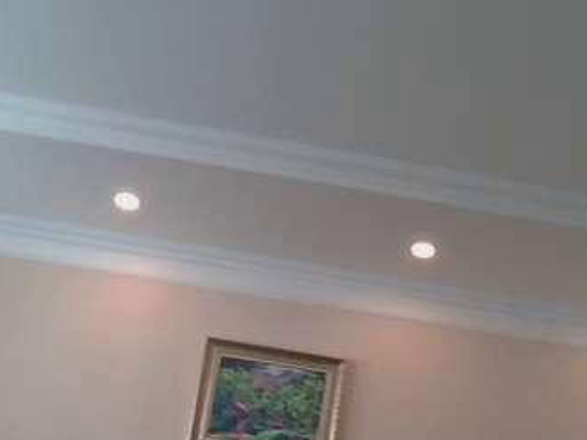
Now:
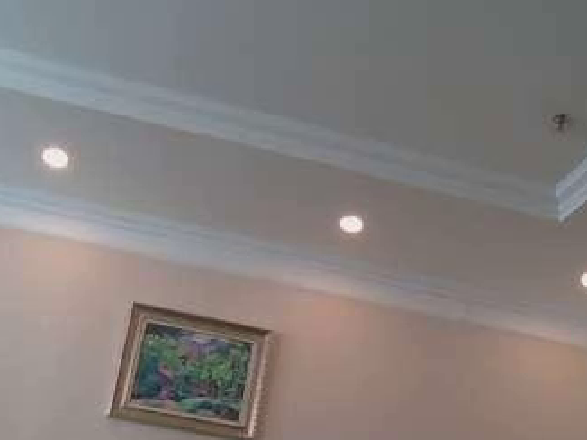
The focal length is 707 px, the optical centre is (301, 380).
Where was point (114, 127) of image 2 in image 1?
[182, 171]
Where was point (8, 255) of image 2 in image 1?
[86, 296]
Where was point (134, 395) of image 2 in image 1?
[210, 430]
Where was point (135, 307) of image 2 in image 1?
[210, 342]
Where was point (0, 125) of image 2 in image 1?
[74, 175]
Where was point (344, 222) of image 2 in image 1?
[416, 249]
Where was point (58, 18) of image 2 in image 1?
[124, 75]
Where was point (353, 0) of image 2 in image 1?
[417, 38]
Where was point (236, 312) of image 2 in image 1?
[310, 343]
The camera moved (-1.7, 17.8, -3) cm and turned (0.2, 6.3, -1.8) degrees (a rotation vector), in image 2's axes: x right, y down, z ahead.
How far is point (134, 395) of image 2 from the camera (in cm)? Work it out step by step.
In image 1: (210, 430)
Lens distortion: small
Without the rotation = (210, 430) rotated by (-0.2, -6.3, 1.8) degrees = (128, 429)
Disparity in y = 429 - 395 = 34 px
Pixels from centre = 429 - 380 = 49 px
Depth = (focal length * move down - pixels from centre * move ahead) / disparity = (707 * 17.8 - 49 * (-3)) / 34 = (12584.6 - (-147)) / 34 = 12731.6 / 34 = 374.5 cm
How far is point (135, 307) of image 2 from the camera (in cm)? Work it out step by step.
In image 1: (210, 342)
Lens distortion: small
Without the rotation = (210, 342) rotated by (-0.2, -6.3, 1.8) degrees = (131, 340)
Disparity in y = 340 - 307 = 33 px
Pixels from centre = 340 - 380 = -40 px
Depth = (focal length * move down - pixels from centre * move ahead) / disparity = (707 * 17.8 - (-40) * (-3)) / 33 = (12584.6 - 120) / 33 = 12464.6 / 33 = 377.7 cm
